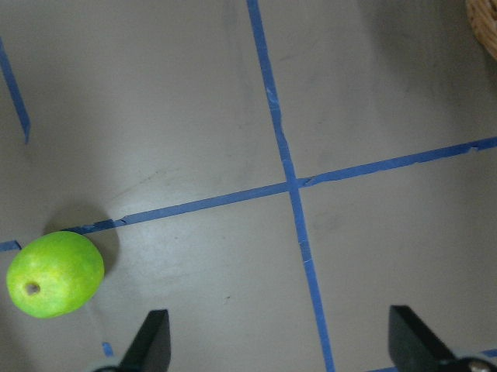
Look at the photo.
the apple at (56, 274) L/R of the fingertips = left
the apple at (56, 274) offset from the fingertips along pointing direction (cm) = 16.3
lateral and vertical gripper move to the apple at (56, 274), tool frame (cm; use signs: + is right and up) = (-18.8, -4.1)
